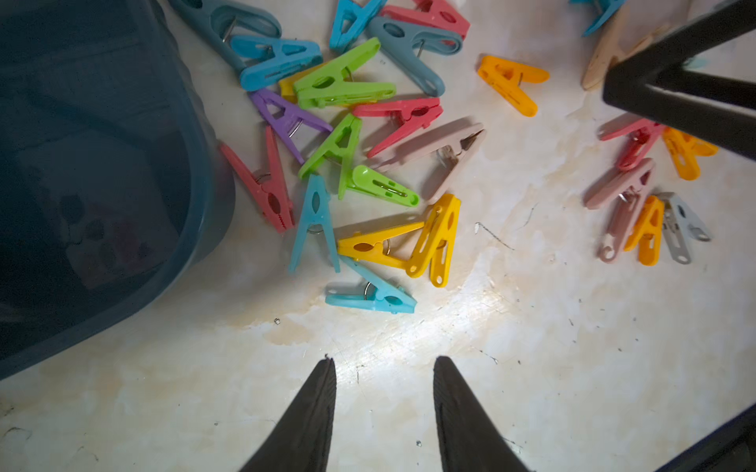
Query: The yellow clothespin at (647, 230), relative to the gripper: left side or right side?
Result: right
Query: What forward distance along the approach axis separates the fingertips from the yellow clothespin at (647, 230)?
Result: about 4.6in
